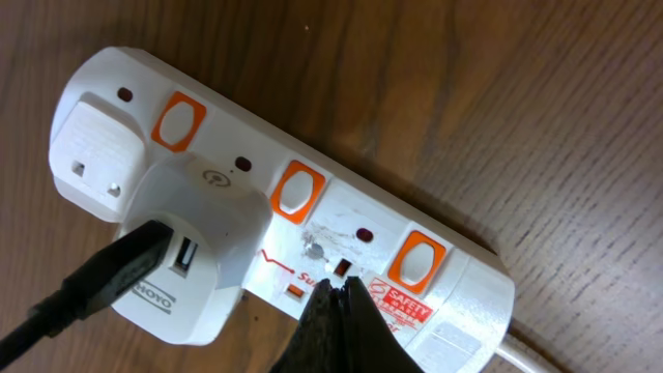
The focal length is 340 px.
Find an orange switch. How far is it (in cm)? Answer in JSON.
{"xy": [415, 265], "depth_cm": 13.1}
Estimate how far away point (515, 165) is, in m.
0.137
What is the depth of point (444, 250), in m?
0.131
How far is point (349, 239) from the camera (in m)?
0.133
